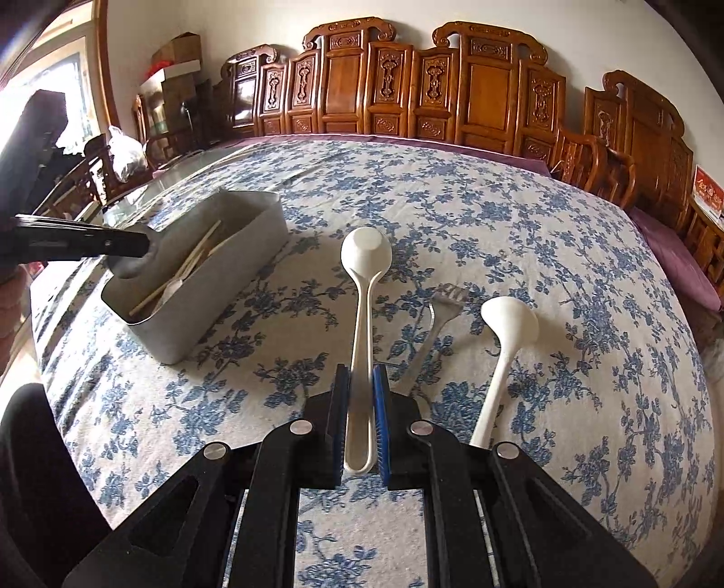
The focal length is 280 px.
Operator: Hey, which is nearer the camera, pixel <437, 207> or the white ladle-like spoon at pixel <506, 334>?
Robot: The white ladle-like spoon at pixel <506, 334>
Operator: Depth estimate for the long white plastic spoon at pixel <364, 289>, please. Measure in cm.
Robot: 15.0 centimetres
Operator: quick check: the metal fork at pixel <436, 326> or pixel <370, 222> closer to cam?
Robot: The metal fork at pixel <436, 326>
Operator: Say whether pixel <466, 200> is located less than 20 centimetres from the camera that shot this.
Robot: No
Operator: I want to know how far the long white plastic spoon at pixel <364, 289> is from pixel <437, 207>. Measure in cm.
Robot: 26.1 centimetres
Operator: Of pixel <521, 360> and pixel <209, 111>, which one is farther from the camera?
Robot: Pixel <209, 111>
Operator: depth from camera for pixel <241, 339>
Measure in cm.
Robot: 21.5 centimetres
